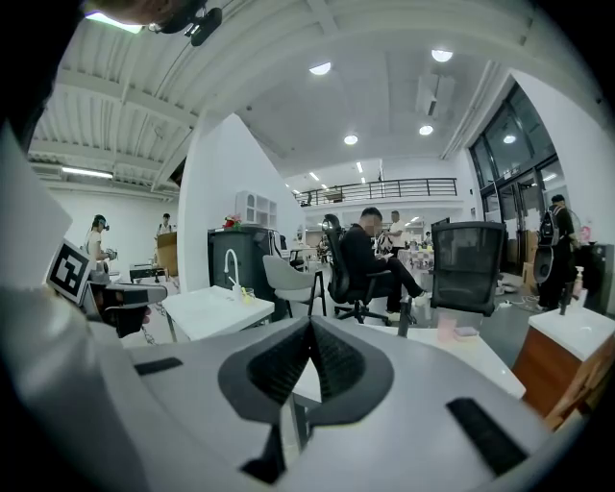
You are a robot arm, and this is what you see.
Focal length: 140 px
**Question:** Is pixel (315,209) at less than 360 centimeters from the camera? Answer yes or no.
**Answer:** no

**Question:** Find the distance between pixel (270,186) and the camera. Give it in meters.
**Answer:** It's 3.498 meters away.

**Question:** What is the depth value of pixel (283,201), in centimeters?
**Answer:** It's 404.0 centimeters away.

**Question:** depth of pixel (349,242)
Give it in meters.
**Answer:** About 1.226 meters from the camera.

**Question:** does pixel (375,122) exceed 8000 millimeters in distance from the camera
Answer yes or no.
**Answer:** no

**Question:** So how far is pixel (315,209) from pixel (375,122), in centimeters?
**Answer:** I'd say 444.8 centimeters.

